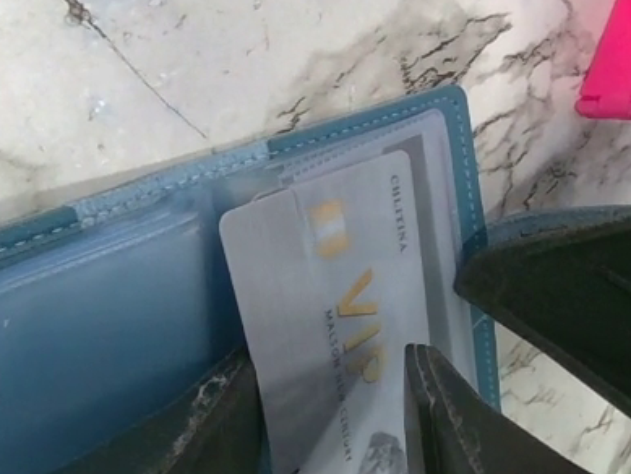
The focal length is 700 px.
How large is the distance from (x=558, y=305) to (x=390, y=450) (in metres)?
0.06

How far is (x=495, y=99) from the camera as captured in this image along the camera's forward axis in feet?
0.61

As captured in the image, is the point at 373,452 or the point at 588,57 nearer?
the point at 373,452

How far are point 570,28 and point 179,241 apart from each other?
13.1cm

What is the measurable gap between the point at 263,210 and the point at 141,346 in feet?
0.12

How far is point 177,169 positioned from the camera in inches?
5.51

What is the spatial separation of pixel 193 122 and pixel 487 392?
11.3 cm

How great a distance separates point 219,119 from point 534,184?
0.330ft

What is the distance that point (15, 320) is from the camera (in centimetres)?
12.2

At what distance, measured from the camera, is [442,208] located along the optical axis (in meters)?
0.17

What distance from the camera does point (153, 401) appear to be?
0.14m

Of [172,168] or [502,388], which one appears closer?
[172,168]

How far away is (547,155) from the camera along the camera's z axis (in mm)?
202

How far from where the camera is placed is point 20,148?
0.12m

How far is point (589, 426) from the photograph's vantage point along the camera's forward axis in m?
0.24

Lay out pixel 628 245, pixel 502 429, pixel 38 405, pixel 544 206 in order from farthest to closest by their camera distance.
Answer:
pixel 544 206 > pixel 628 245 > pixel 38 405 > pixel 502 429

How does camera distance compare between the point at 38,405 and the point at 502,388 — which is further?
the point at 502,388

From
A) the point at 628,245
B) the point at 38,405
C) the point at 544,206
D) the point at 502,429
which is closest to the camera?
the point at 502,429

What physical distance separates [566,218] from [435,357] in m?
0.10

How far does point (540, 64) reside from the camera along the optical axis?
0.19 m

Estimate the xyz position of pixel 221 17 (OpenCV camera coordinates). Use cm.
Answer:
(-1.8, -4.3, 14.1)

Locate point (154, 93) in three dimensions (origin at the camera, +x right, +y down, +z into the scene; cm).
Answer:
(-3.0, -2.7, 13.6)

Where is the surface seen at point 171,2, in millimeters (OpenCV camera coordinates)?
(-26, -43, 135)
